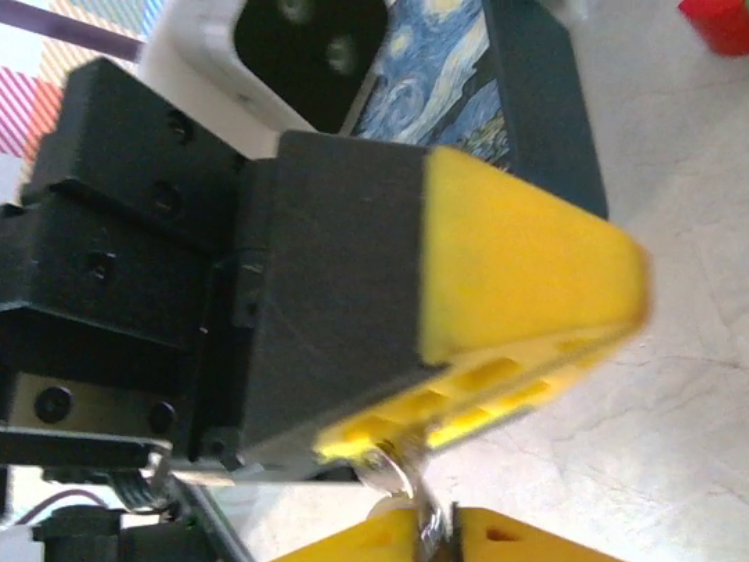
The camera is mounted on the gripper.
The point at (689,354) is 0 centimeters above the work surface.
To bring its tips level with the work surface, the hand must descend 16 centimeters.
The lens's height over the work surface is 22 centimeters.
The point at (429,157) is 17 centimeters above the work surface.
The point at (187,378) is 19 centimeters above the work surface.
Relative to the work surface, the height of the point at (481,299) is 17 centimeters.
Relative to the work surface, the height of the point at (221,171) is 18 centimeters.
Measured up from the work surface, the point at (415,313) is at 17 centimeters.
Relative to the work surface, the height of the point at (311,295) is 18 centimeters.
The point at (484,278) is 17 centimeters above the work surface.
